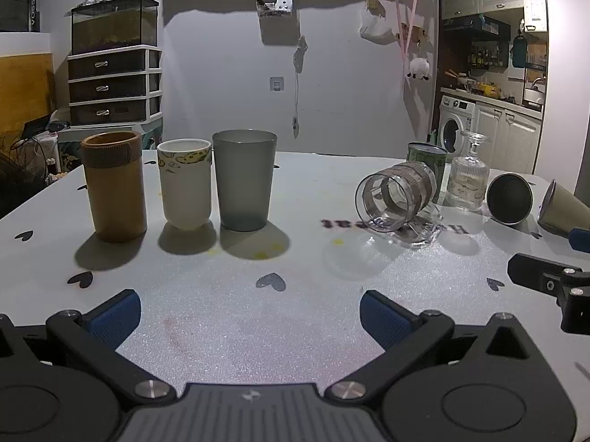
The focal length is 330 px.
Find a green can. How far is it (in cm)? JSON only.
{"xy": [430, 154], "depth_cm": 46.7}
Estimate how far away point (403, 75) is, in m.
1.128
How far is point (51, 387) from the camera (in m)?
0.057
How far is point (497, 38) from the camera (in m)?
2.088
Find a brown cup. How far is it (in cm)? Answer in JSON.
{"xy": [111, 156], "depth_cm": 32.0}
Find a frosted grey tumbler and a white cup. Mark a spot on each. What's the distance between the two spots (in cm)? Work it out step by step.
Frosted grey tumbler: at (244, 154), depth ~ 34.7 cm
White cup: at (185, 160), depth ~ 34.8 cm
Difference in the image plane ~ 6.4 cm
Depth difference = 34.8 - 34.7 = 0.1 cm
Straight-line distance = sqrt(difference in the image plane**2 + depth difference**2) = sqrt(6.4**2 + 0.1**2) = 6.4 cm
